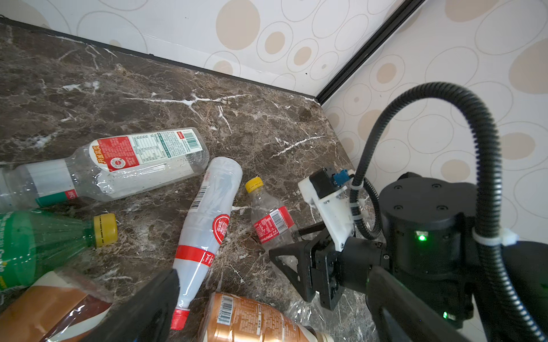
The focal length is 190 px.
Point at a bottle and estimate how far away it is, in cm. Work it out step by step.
Location: (120, 166)
Opposite edges: (98, 139), (106, 200)
Span in pixels = √((106 − 98)² + (200 − 139)²) = 62 px
Actual span ≈ 6.4 cm
Depth = focal length × actual span ÷ span in pixels = 190 × 6.4 ÷ 62 = 19.6 cm
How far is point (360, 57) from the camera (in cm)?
65.3
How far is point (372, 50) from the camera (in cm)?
62.7
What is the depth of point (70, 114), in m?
0.26
